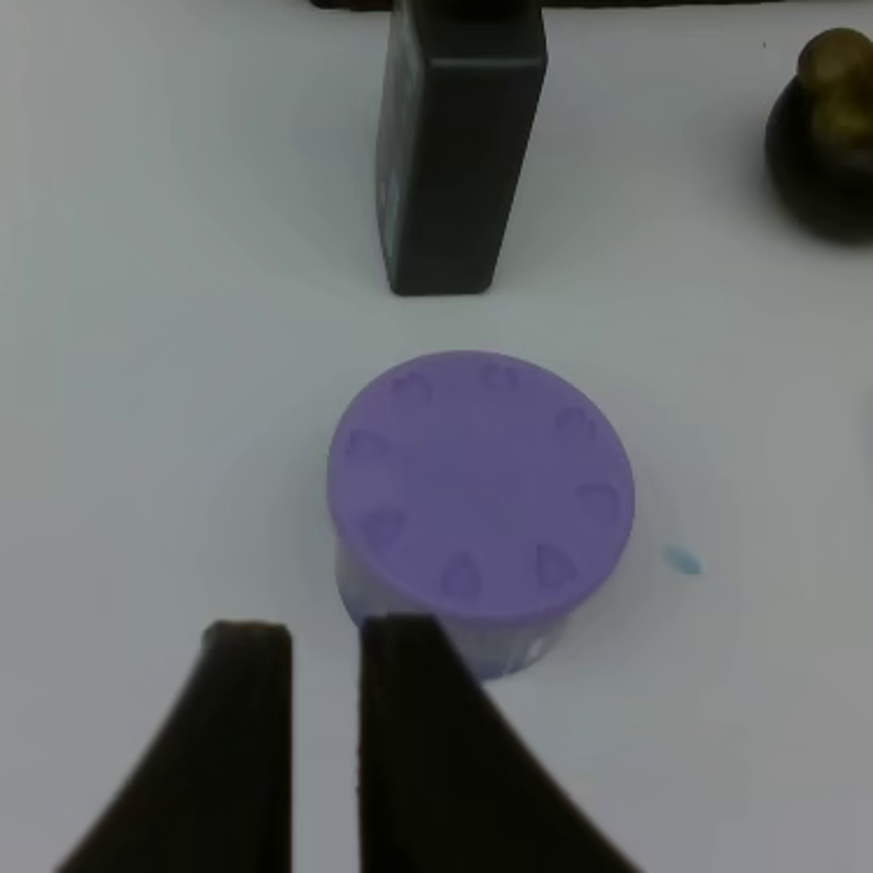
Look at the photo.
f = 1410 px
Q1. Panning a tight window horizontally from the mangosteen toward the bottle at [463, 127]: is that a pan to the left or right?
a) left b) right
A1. a

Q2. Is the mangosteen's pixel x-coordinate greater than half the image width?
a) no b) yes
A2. b

